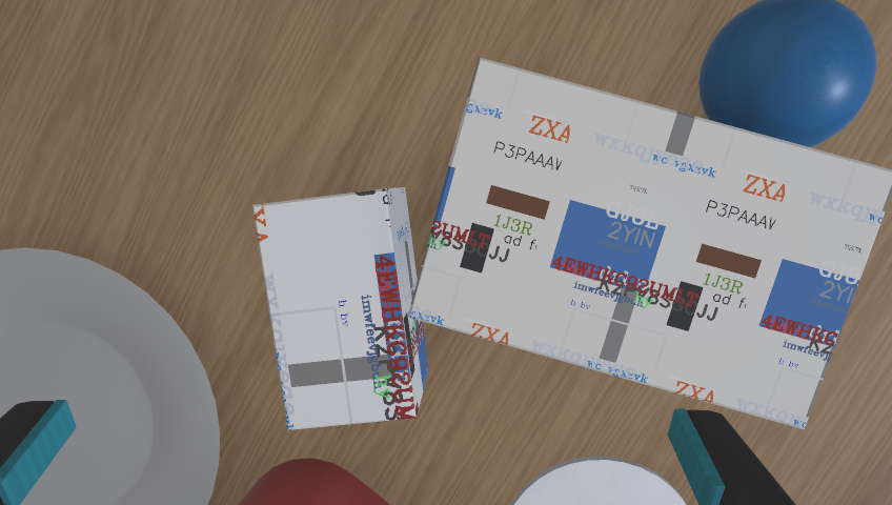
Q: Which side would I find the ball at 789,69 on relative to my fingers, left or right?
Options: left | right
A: right
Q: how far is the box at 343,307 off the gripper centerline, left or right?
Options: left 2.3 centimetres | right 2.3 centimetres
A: left 2.3 centimetres
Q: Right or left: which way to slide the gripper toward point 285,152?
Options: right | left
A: left
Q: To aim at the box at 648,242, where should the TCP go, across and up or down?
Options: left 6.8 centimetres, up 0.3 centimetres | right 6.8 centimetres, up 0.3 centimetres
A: right 6.8 centimetres, up 0.3 centimetres
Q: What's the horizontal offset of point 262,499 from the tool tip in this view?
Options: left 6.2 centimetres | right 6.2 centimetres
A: left 6.2 centimetres
